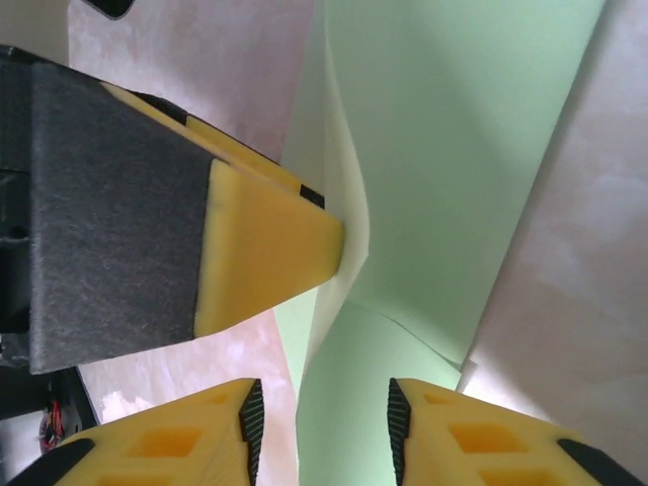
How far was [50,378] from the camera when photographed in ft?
1.25

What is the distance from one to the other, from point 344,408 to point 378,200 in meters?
0.07

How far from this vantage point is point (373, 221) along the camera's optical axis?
131 mm

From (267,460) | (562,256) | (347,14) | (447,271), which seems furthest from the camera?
(267,460)

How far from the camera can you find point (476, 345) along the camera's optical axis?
0.11 metres

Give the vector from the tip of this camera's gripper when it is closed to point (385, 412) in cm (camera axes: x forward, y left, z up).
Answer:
(3.5, -1.9, -1.8)

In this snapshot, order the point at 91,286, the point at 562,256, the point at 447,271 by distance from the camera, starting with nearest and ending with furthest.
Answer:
the point at 91,286
the point at 562,256
the point at 447,271

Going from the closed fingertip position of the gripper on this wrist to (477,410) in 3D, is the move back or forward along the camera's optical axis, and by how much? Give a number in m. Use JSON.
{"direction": "back", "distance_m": 0.021}

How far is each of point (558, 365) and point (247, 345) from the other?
0.414 ft

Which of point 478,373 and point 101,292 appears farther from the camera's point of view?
point 478,373

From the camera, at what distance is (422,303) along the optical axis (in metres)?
0.12

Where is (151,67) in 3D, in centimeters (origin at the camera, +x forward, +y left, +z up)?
(25.0, 11.0, 11.4)

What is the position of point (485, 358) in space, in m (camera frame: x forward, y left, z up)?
(0.105, -0.043, -0.030)

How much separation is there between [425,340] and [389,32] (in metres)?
0.10

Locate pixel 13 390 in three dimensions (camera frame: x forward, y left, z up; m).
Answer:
(0.361, 0.284, -0.131)

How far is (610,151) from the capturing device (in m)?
0.09

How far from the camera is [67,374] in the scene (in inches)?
14.30

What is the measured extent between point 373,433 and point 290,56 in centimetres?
14.4

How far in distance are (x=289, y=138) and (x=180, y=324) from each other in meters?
0.10

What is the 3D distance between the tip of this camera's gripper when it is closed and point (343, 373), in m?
0.05

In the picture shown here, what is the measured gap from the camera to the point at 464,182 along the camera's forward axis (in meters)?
0.11

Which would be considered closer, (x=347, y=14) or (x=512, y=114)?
(x=512, y=114)

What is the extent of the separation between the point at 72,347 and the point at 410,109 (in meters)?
0.11

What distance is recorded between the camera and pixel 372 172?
131 millimetres

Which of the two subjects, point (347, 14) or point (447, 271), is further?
point (347, 14)

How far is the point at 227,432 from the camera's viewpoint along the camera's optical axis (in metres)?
0.07

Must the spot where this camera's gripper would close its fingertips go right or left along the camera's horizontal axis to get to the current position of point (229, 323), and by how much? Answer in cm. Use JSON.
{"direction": "left", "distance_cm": 2.0}
